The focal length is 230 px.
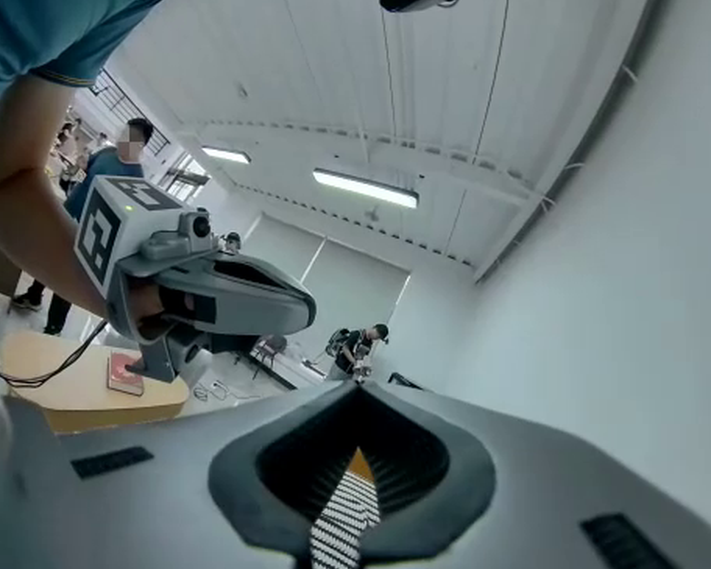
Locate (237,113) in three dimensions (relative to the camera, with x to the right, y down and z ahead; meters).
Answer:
(-1.387, -1.973, 2.209)

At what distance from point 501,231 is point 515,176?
755mm

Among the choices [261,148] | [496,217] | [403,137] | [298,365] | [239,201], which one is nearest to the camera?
[403,137]

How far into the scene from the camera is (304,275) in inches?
148.24

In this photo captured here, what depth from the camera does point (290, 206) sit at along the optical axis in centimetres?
405.4

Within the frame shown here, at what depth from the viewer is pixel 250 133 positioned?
2.328 m

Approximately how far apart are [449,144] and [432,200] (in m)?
0.738

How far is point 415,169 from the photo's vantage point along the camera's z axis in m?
1.712

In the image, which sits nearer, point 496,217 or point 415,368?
point 496,217

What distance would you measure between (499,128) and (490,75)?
1.182 feet

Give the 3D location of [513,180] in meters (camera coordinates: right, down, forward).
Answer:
(1.149, -0.752, 1.425)

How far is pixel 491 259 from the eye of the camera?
228.4cm

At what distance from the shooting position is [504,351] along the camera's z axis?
4.625 ft

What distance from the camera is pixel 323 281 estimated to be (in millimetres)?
3670

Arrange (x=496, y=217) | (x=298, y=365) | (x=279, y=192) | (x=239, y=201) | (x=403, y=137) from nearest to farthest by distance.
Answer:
1. (x=403, y=137)
2. (x=496, y=217)
3. (x=298, y=365)
4. (x=279, y=192)
5. (x=239, y=201)

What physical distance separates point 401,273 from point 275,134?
94.79 inches

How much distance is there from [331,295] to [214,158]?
330.9cm

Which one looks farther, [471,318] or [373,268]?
[373,268]

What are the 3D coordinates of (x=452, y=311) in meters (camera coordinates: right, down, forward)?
(1.270, 0.355, 2.944)

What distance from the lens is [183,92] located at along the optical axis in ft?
6.997

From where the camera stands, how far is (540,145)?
3.720ft

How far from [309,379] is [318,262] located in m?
1.787

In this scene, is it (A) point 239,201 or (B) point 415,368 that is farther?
(A) point 239,201
